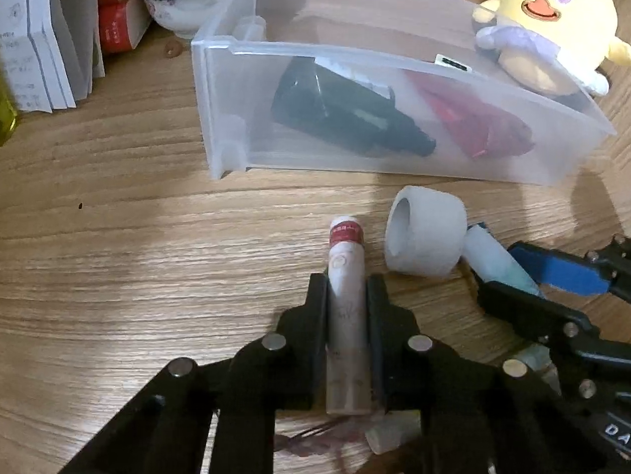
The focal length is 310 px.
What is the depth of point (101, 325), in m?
0.095
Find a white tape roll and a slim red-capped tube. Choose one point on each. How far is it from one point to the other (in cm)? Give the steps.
White tape roll: at (425, 233), depth ≈ 11.6 cm
Slim red-capped tube: at (347, 347), depth ≈ 9.5 cm
Offset across the image ≈ 4.7 cm
Depth offset = 11.6 - 9.5 = 2.1 cm
Straight-line distance = √(offset across the image² + depth offset²) = √(4.7² + 2.1²) = 5.1 cm
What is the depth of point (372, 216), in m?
0.159
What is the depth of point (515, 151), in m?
0.167
